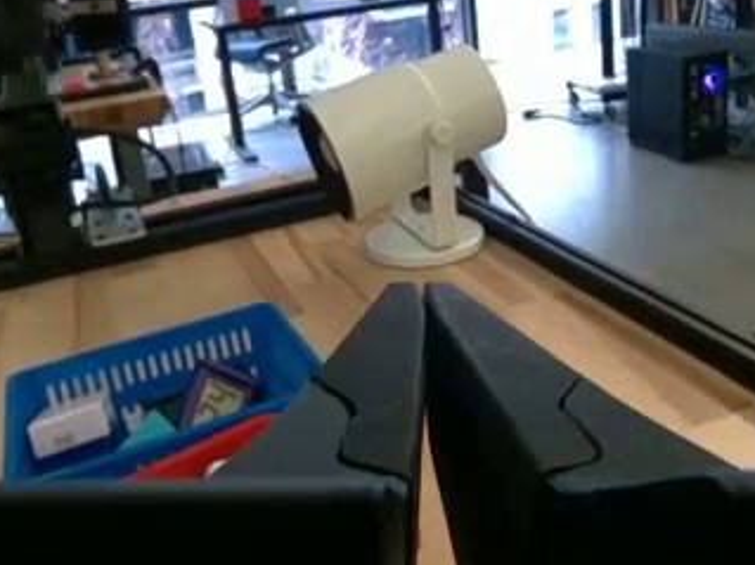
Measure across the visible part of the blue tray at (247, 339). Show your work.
Physical size: about 15.8 cm
Edge pixels: (5, 442), (312, 354)
Size in the image = sqrt((312 - 5)^2 + (442 - 354)^2) = 319 px
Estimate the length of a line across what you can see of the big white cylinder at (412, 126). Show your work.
Physical size: about 16.1 cm
Edge pixels: (315, 165), (497, 92)
Size in the image = sqrt((497 - 315)^2 + (165 - 92)^2) = 196 px
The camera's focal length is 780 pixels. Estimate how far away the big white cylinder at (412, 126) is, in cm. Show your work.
Depth = focal length * physical size / size in the image = 780 * 16.1 / 196 = 64.1 cm
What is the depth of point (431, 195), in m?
0.62
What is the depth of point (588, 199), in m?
3.08
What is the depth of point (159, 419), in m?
0.41
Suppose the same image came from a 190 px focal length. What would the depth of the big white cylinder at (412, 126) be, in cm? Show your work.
Depth = focal length * physical size / size in the image = 190 * 16.1 / 196 = 15.6 cm
